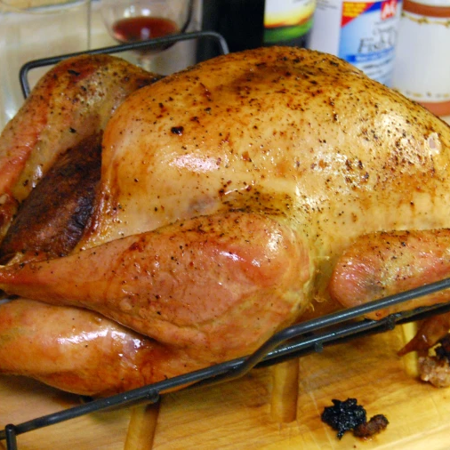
### Okay, and how long is the roasting rack handle seen at [117, 51]? Reply in plain English.
around 16.7cm

### Report the point-to-point distance between the roasting rack handle seen at [117, 51] and the red wine in glass seen at [143, 30]. Reply in plain English.
About 11.6cm apart.

### What length does the red wine in glass have? Reply in plain English.
Probably 6.0cm.

